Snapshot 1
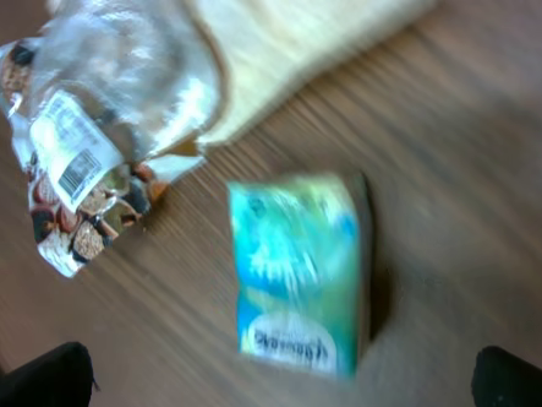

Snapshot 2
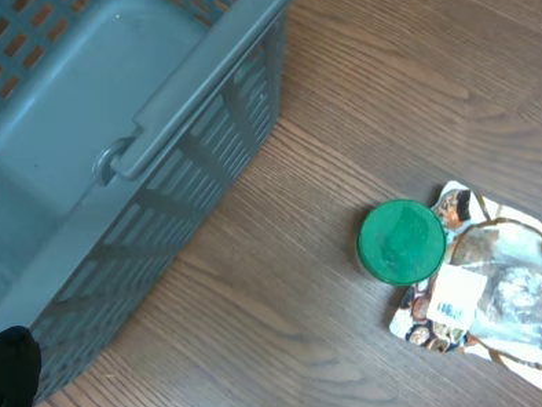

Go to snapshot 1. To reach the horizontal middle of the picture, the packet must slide right.
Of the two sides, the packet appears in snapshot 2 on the right.
